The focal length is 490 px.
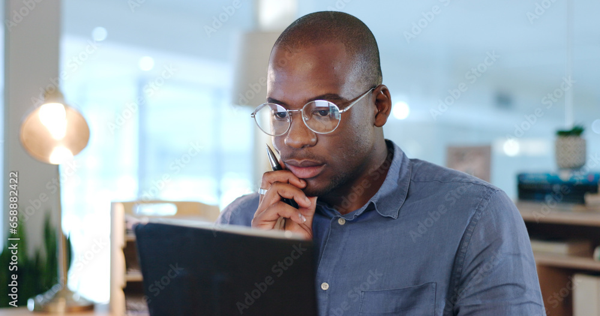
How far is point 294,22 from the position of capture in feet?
4.15

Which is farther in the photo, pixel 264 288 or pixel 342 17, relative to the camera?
pixel 342 17

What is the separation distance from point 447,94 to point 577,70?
1027mm

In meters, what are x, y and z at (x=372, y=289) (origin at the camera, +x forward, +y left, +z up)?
(1.10, -0.16, -0.30)

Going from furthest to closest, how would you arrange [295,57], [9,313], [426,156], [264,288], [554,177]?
[426,156], [554,177], [9,313], [295,57], [264,288]

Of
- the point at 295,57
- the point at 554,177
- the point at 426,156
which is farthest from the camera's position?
the point at 426,156

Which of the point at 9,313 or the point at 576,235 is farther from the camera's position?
the point at 576,235

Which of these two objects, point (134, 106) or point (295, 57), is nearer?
point (295, 57)

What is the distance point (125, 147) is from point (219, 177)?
0.98 meters

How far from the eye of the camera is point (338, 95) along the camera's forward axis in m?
1.14

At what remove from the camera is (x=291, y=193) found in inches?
45.8

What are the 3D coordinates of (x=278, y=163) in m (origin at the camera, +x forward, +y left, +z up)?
(1.25, 0.05, -0.02)

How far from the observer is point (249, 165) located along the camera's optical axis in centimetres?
514

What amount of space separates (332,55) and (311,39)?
0.07m

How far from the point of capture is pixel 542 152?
3553 millimetres

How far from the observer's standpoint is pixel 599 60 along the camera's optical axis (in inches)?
126

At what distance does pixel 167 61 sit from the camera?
14.8ft

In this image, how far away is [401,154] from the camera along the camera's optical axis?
1.32 metres

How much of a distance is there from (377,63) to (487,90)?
2.96m

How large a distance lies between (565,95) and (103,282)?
152 inches

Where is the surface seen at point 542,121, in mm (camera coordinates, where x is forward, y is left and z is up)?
(3512, -1726, 261)

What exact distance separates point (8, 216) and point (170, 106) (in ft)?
6.19

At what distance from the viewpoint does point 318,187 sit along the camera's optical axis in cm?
117
